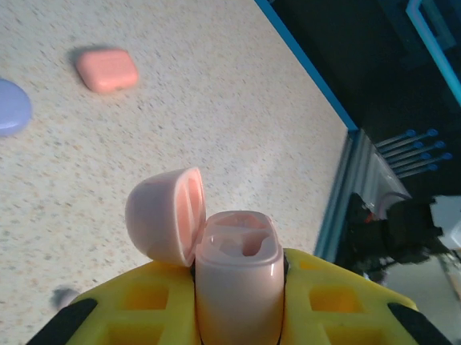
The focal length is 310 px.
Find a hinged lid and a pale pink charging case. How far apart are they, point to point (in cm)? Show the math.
Hinged lid: pixel (164, 213), depth ~ 7.2 cm
Pale pink charging case: pixel (238, 281), depth ~ 6.6 cm
Offset in the image plane ~ 2.2 cm
Depth offset = 7.2 - 6.6 = 0.6 cm
Distance = sqrt(offset in the image plane**2 + depth offset**2) = sqrt(2.2**2 + 0.6**2) = 2.3 cm
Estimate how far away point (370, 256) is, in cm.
50.9
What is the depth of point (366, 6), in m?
0.600
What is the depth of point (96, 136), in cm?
30.6
